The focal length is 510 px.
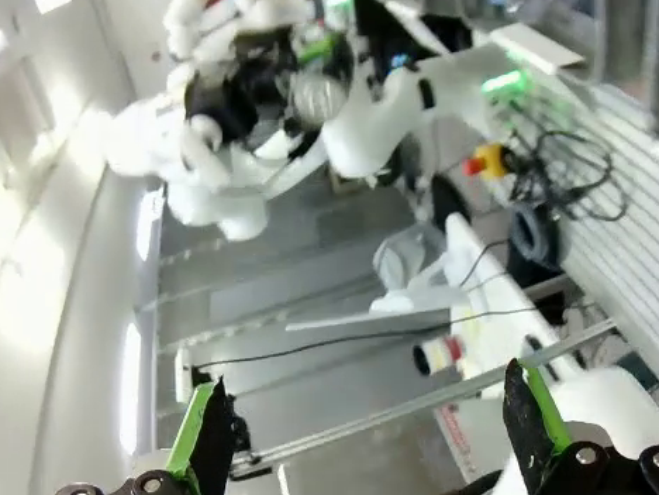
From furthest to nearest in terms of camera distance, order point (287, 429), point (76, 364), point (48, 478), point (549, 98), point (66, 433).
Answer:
1. point (287, 429)
2. point (76, 364)
3. point (66, 433)
4. point (48, 478)
5. point (549, 98)

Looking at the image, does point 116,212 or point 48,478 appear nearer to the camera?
point 48,478

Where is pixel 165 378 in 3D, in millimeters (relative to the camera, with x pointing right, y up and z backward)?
(-1182, -930, -3481)

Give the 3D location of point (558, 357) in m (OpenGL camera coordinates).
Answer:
(0.417, -0.198, -0.859)

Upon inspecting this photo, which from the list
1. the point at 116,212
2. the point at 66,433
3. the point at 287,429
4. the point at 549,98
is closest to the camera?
the point at 549,98

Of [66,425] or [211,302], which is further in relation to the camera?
[211,302]

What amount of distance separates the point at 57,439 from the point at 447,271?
6.433 feet

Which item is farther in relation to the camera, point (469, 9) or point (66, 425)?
point (66, 425)

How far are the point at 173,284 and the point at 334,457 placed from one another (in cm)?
209.0

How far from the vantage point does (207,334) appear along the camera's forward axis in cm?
370.6

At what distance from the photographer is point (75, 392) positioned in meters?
2.429

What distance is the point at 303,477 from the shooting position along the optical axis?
288.0 centimetres

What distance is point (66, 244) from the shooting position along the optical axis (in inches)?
114.65

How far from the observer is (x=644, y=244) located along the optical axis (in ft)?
2.299

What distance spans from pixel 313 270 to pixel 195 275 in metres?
1.029

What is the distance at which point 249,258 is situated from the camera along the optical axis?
4.299m

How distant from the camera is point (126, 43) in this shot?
5114mm

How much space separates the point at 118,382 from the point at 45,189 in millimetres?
1284

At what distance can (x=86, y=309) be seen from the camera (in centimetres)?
290.5

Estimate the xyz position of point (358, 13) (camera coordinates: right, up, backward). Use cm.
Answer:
(10.6, 90.6, -185.1)

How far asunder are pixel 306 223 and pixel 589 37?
13.383 ft

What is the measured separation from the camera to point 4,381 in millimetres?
1849

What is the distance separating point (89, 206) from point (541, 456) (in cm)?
379.1
